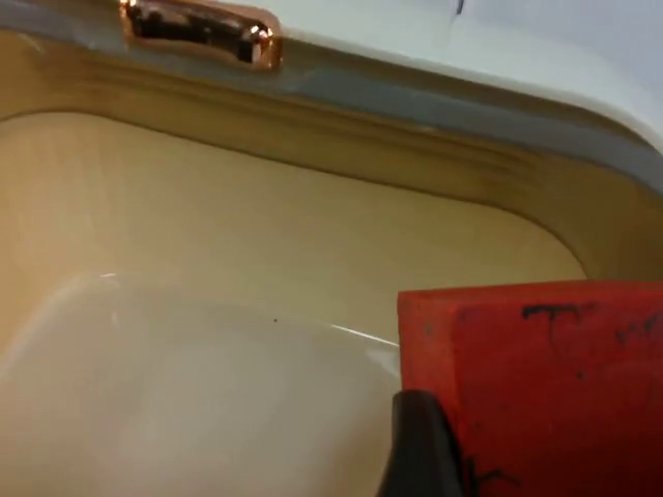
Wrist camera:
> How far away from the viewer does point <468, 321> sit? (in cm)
10.6 cm
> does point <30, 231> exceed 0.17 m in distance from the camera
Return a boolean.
true
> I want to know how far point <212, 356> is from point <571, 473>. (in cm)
32.9 cm
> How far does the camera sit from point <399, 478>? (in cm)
8.1 cm
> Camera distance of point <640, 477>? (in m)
0.103 m
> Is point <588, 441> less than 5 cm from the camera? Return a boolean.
false
